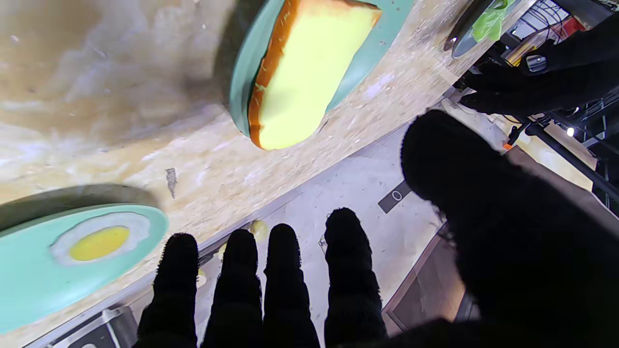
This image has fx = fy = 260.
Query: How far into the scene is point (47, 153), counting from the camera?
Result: Approx. 0.143 m
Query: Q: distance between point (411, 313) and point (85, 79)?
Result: Approx. 0.624 m
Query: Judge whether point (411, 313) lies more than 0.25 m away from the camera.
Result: Yes
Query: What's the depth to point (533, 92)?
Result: Approx. 0.281 m
